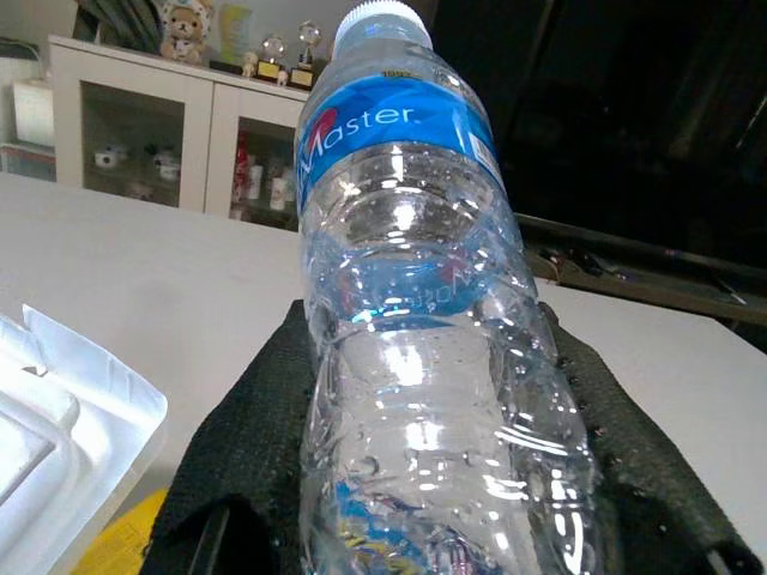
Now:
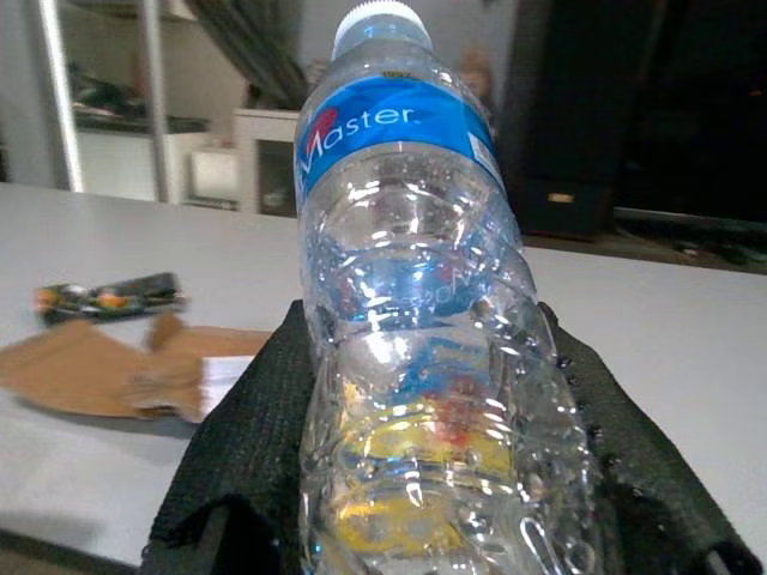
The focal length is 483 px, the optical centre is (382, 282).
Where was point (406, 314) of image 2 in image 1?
moved
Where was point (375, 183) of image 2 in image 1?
moved
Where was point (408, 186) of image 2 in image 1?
moved
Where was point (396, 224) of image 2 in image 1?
moved
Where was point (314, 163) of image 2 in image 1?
on the gripper
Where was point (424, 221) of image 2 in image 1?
moved
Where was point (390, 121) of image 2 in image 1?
moved
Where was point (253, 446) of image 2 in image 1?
on the gripper
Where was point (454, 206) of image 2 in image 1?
moved
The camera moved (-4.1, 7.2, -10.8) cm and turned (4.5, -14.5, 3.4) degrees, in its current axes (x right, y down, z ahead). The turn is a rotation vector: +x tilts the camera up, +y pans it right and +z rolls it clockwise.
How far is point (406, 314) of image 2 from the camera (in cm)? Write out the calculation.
Match in image 1: it moved, so can't triangulate
Estimated depth ~ 7.4 cm
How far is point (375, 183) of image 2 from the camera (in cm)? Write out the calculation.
Match in image 1: it moved, so can't triangulate
Estimated depth ~ 9.3 cm
